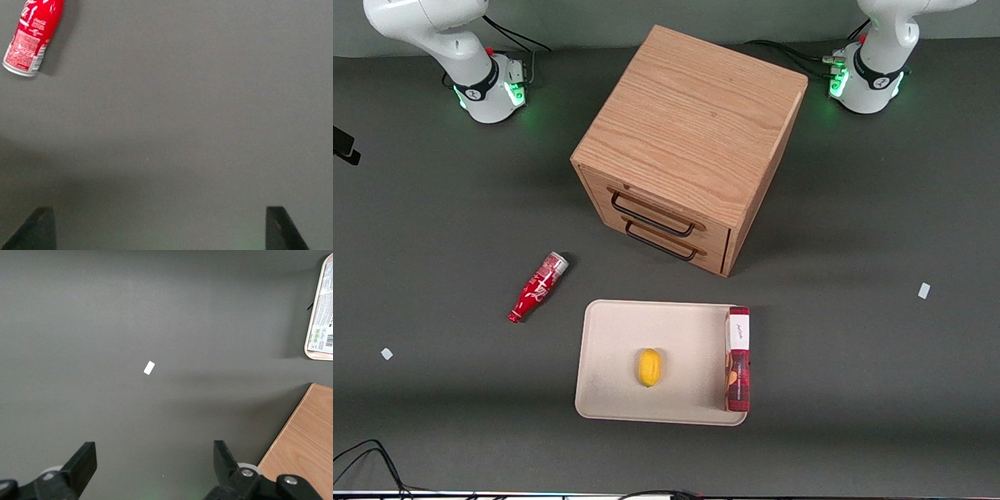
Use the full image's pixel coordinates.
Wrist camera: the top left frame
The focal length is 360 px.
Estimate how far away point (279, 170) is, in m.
0.628
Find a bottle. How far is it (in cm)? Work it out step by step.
Location: (37, 19)
Edge pixels: (23, 9), (57, 23)
Span in pixels = √((57 - 23)² + (23 - 9)²) = 37 px
Real span ≈ 5.3 cm
Distance = focal length × real span / span in pixels = 360 × 5.3 / 37 = 51.6 cm
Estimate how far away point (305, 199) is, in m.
0.640
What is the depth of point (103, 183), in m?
0.631
